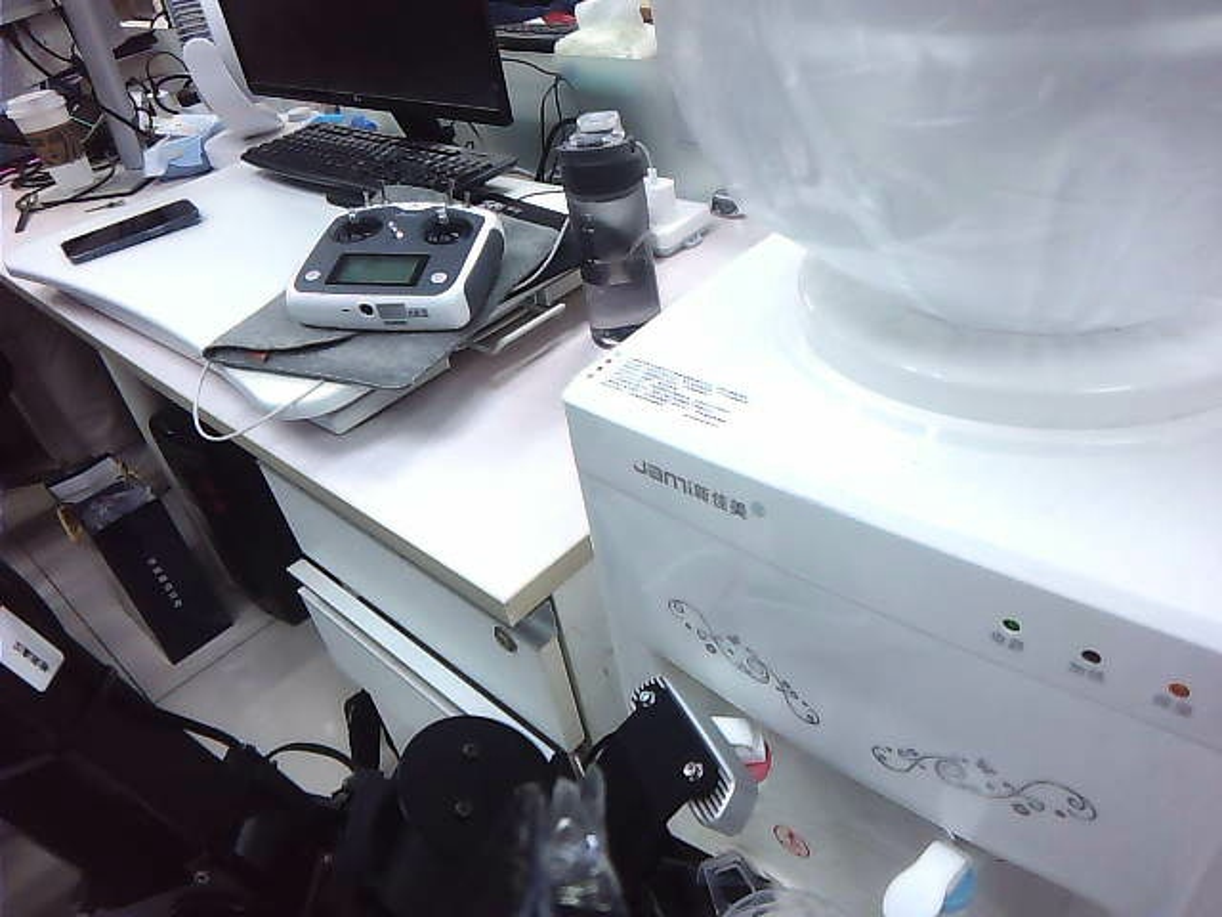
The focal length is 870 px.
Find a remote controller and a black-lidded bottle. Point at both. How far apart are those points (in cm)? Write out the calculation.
Remote controller: pixel (392, 264), depth ≈ 76.4 cm
Black-lidded bottle: pixel (611, 230), depth ≈ 75.5 cm
Offset across the image ≈ 19.5 cm
Depth offset = 76.4 - 75.5 = 0.9 cm
Straight-line distance = √(offset across the image² + depth offset²) = √(19.5² + 0.9²) = 19.5 cm
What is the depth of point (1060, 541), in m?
0.273
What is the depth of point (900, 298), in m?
0.324
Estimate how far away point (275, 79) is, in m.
1.213
